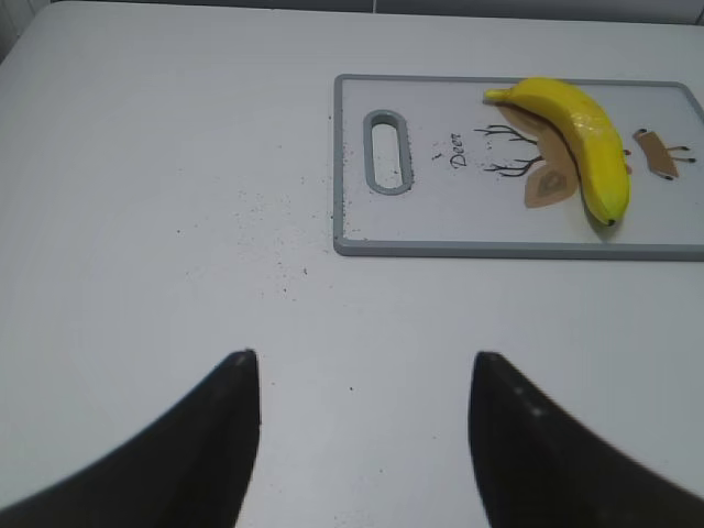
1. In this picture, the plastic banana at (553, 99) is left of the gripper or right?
The plastic banana at (553, 99)? right.
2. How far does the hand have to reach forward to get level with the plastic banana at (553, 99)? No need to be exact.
40 centimetres ahead.
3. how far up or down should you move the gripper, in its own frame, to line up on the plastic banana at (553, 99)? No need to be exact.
That's 3 centimetres up, gripper frame.
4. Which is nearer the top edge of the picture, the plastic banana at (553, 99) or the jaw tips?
The plastic banana at (553, 99) is closer to the top edge than the jaw tips.
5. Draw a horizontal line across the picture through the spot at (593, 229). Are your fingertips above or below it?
The fingertips appear below the spot at (593, 229) in the picture.
